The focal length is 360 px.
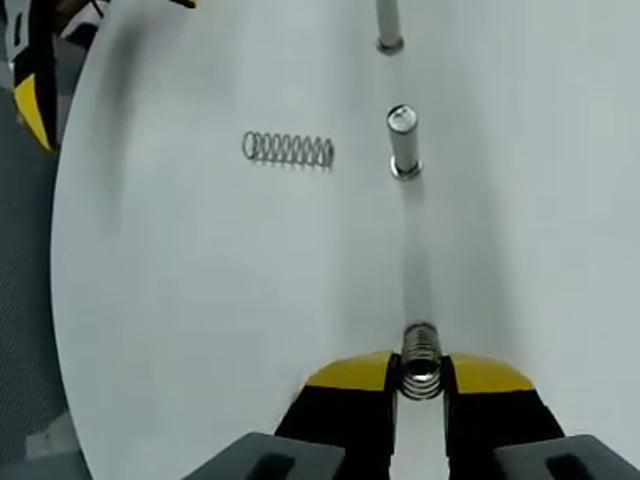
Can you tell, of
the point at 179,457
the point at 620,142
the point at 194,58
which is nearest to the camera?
the point at 620,142

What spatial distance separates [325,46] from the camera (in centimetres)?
20.5

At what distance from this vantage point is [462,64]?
181 millimetres

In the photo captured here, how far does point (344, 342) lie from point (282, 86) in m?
0.153

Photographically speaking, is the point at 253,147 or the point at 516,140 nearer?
the point at 516,140

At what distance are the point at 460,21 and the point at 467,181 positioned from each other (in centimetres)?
11.2

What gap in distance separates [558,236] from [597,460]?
143mm

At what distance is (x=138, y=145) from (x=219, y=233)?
0.335 ft

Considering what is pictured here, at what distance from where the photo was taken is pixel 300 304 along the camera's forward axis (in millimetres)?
186

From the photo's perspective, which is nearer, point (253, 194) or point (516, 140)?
point (516, 140)

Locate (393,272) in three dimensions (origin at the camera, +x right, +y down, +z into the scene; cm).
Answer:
(3.6, 1.6, 17.6)

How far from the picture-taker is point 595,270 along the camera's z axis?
14.7cm

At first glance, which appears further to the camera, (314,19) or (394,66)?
(314,19)

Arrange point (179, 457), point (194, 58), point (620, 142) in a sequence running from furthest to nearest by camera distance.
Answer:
point (194, 58), point (179, 457), point (620, 142)

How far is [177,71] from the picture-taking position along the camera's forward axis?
9.23 inches

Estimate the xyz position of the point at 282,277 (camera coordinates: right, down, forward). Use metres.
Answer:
(-0.021, 0.020, 0.191)

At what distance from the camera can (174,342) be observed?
0.203m

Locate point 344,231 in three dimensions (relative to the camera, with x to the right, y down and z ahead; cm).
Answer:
(1.3, -0.4, 18.5)

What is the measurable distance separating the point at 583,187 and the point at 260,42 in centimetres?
22.7

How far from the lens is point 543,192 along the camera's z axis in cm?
16.0

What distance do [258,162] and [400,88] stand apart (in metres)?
0.093

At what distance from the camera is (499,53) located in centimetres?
17.6

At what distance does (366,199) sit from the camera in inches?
7.26
